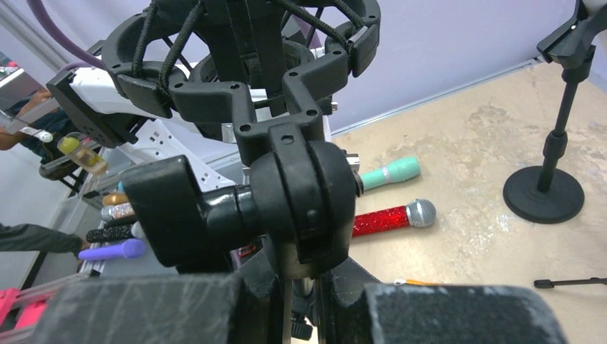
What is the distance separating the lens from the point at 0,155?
2304mm

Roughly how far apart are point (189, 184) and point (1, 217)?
3079 millimetres

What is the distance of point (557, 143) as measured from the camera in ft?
1.37

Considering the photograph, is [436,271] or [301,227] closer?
[301,227]

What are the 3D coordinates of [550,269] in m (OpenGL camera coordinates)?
(0.356, -0.137, -0.453)

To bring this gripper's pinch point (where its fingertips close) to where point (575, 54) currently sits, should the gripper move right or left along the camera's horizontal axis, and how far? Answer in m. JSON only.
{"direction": "right", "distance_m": 0.265}

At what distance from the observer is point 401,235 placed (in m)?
0.57

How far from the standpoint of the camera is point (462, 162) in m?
0.62

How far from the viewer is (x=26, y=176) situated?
96.77 inches

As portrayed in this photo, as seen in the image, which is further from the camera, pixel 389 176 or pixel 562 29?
pixel 389 176

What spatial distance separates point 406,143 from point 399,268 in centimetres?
29.3

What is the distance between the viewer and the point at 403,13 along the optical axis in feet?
2.17

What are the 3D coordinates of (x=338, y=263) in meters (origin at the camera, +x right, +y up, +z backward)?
(0.009, -0.025, -0.090)

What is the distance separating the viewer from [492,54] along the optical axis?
2.435ft

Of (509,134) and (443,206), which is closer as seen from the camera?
(443,206)

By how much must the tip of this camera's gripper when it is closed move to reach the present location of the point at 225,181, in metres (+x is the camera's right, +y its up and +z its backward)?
(-0.155, 0.016, -0.432)

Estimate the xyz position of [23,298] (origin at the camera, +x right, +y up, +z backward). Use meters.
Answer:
(-0.775, -0.331, -0.834)

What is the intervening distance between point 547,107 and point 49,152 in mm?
1921

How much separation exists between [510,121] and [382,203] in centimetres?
31.4

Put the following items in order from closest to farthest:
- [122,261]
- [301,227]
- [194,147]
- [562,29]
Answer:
1. [301,227]
2. [562,29]
3. [122,261]
4. [194,147]

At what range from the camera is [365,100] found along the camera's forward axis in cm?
81.2

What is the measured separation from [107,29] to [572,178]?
0.93 m

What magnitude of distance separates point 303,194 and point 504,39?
0.85m

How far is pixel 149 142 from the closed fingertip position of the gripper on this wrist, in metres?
0.41

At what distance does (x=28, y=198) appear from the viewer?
2.44 m

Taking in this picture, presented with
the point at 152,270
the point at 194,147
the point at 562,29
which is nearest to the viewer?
the point at 562,29

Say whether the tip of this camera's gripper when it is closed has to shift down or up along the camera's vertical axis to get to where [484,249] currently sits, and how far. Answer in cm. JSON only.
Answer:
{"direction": "down", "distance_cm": 9.3}
